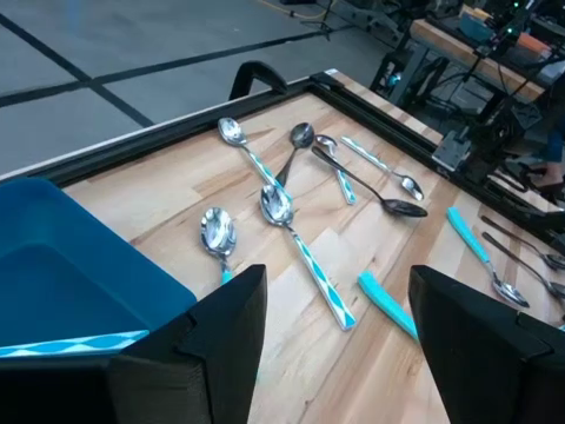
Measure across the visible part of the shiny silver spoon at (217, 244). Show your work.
Real size: about 3.5 cm
Endpoints: (206, 250), (236, 236)
Size in the image = sqrt((236 - 206)^2 + (250 - 236)^2) = 33 px
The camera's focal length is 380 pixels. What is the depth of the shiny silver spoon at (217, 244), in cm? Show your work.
Depth = focal length * real size / size in the image = 380 * 3.5 / 33 = 40.3 cm
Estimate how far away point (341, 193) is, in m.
0.564
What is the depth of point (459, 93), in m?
3.314
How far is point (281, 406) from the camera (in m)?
0.314
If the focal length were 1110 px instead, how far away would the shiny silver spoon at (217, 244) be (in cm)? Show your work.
Depth = focal length * real size / size in the image = 1110 * 3.5 / 33 = 117.7 cm
